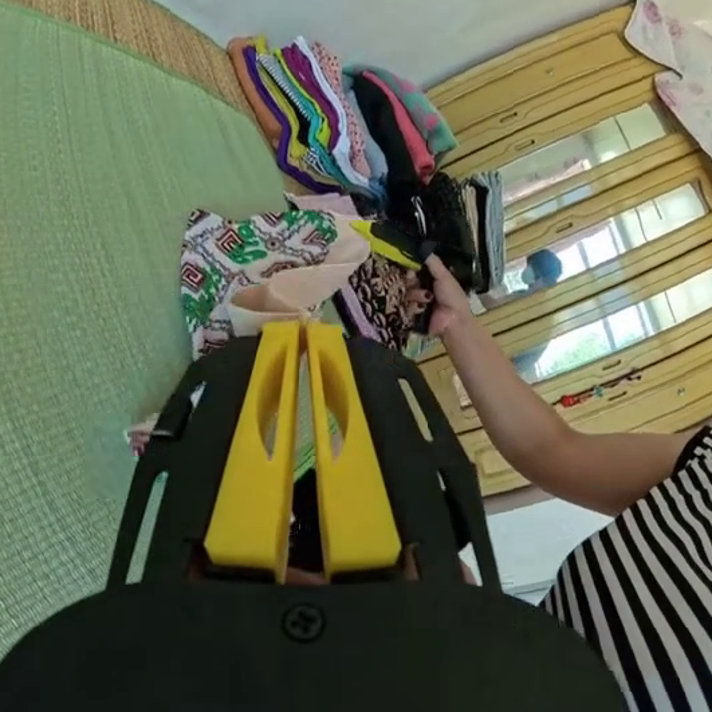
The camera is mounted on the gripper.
the spot at (x=566, y=406) depth estimate - 207.3 cm.
real distance the spot at (x=247, y=177) to the spot at (x=61, y=351) - 65.7 cm.
the spot at (x=440, y=150) distance from viewpoint - 149.0 cm.
distance camera to the spot at (x=61, y=351) - 30.1 cm.
the spot at (x=402, y=38) depth value - 124.9 cm.
the spot at (x=247, y=177) depth value - 80.3 cm.
